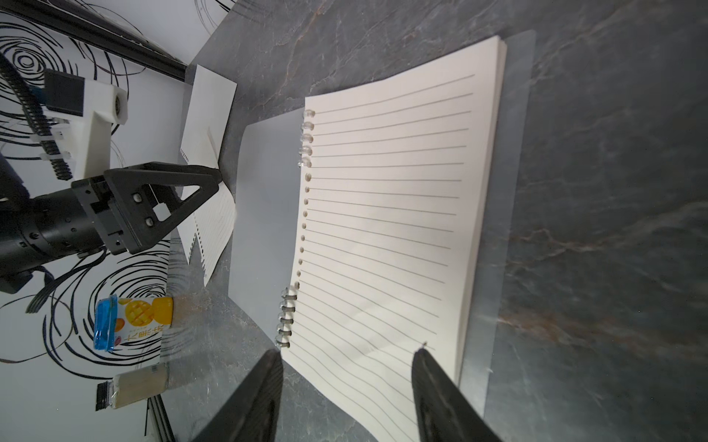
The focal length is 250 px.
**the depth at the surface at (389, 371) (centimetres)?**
14.8 centimetres.

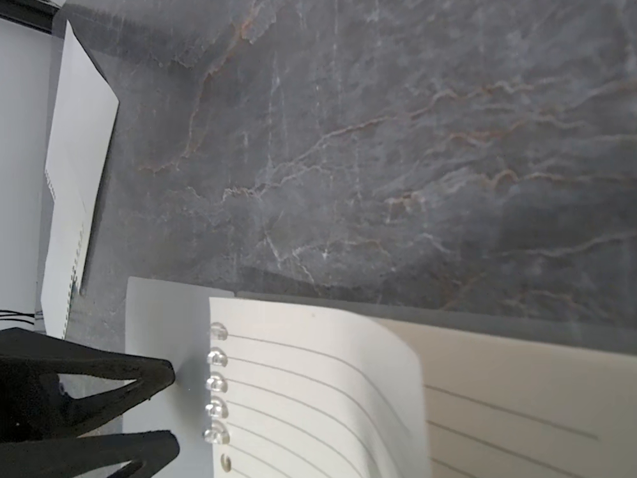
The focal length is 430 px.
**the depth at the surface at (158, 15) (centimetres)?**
27.6 centimetres.

